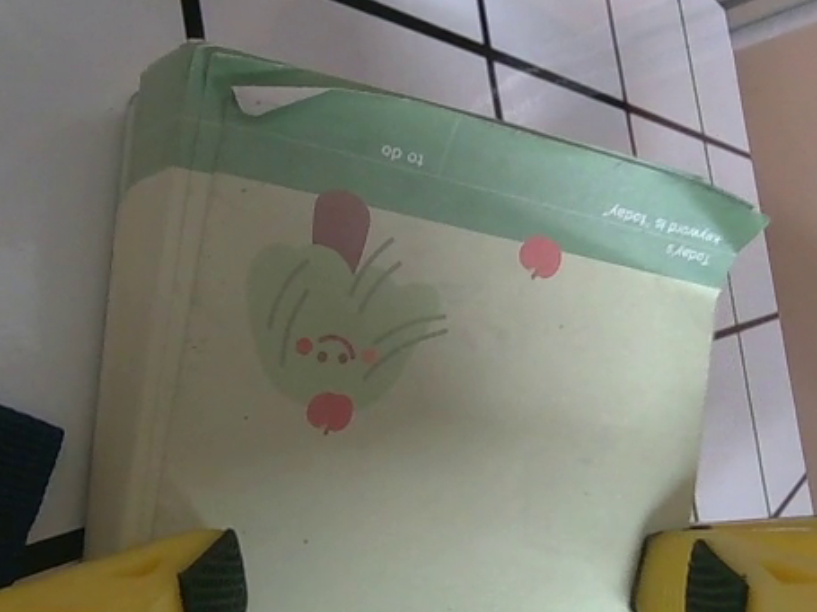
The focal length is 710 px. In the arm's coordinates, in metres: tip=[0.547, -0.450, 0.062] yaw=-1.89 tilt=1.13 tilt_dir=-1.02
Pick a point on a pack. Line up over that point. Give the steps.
Pack: pixel (422, 419)
Where the gripper would land: (376, 567)
Gap right in the image: about 0.002 m
Gap up in the image: about 0.021 m
Image right, in the arm's axes = (cos(yaw), sin(yaw)) = (cos(-1.89), sin(-1.89)) = (-0.314, -0.949)
Image up, in the arm's axes = (-sin(yaw), cos(yaw)) = (0.949, -0.314)
Move = gap right * image right + gap up * image up = 0.002 * (-0.314, -0.949) + 0.021 * (0.949, -0.314) = (0.019, -0.008) m
New position = tip + move = (0.547, -0.450) + (0.019, -0.008) = (0.566, -0.458) m
Length of the move = sqrt(0.019^2 + (-0.008)^2) = 0.021 m
Already lined up (within 0.02 m)? 0.021 >= 0.02, so no
